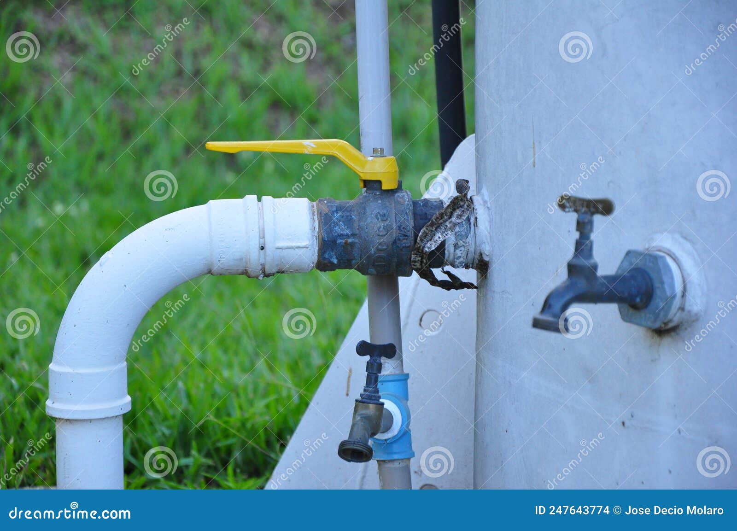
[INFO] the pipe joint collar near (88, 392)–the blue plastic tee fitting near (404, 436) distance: 257 mm
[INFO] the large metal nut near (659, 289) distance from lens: 782 mm
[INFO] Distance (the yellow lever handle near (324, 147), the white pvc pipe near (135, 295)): 192 mm
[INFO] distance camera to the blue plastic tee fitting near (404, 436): 959 mm
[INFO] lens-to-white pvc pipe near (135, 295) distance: 913 mm
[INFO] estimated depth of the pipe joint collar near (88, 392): 907 mm
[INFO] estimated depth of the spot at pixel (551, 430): 877 mm
